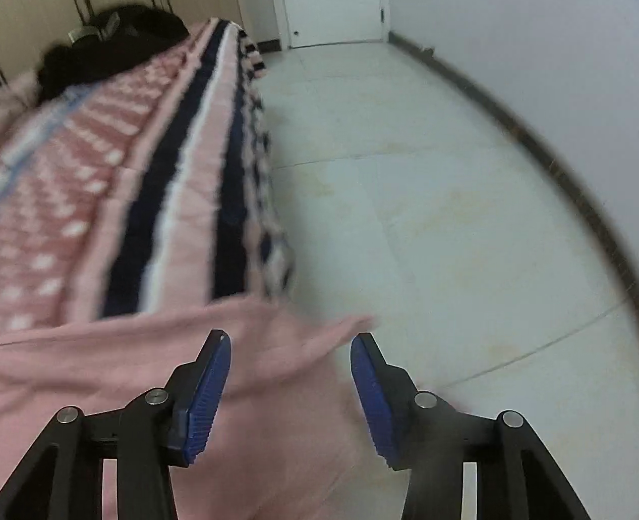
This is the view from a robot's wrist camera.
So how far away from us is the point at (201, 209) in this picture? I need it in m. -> 0.220 m
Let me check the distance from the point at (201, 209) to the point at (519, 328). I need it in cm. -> 76.5 cm
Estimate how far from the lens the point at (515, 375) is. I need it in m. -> 0.586 m
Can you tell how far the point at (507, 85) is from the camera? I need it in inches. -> 42.2 in
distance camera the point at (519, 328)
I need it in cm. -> 65.2 cm
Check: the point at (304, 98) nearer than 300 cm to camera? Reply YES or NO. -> YES
